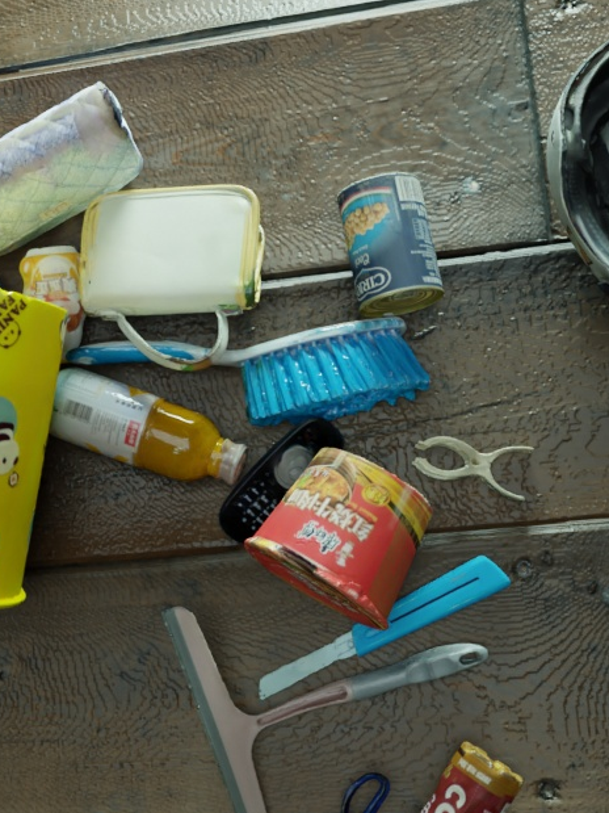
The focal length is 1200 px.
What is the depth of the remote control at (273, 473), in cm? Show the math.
Edge pixels: (222, 529), (332, 423)
Real size parallel to the image plane ≈ 13.6 cm
Apparent size = sqrt((332 - 222)^2 + (529 - 423)^2) = 153 px
Distance from the camera = focal length * real size / apparent size = 1200 * 13.6 / 153 = 106.7 cm
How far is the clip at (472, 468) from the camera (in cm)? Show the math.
Edge pixels: (428, 437), (531, 452)
Real size parallel to the image plane ≈ 9.0 cm
Apparent size = sqrt((531 - 428)^2 + (452 - 437)^2) = 104 px
Distance from the camera = focal length * real size / apparent size = 1200 * 9.0 / 104 = 103.8 cm
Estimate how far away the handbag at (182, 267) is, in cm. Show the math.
Edge pixels: (79, 277), (261, 278)
Real size parallel to the image plane ≈ 16.5 cm
Apparent size = sqrt((261 - 79)^2 + (278 - 277)^2) = 182 px
Distance from the camera = focal length * real size / apparent size = 1200 * 16.5 / 182 = 108.8 cm
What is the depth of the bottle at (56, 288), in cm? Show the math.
Edge pixels: (56, 245), (66, 351)
Real size parallel to the image plane ≈ 10.0 cm
Apparent size = sqrt((66 - 56)^2 + (351 - 245)^2) = 106 px
Distance from the camera = focal length * real size / apparent size = 1200 * 10.0 / 106 = 113.2 cm
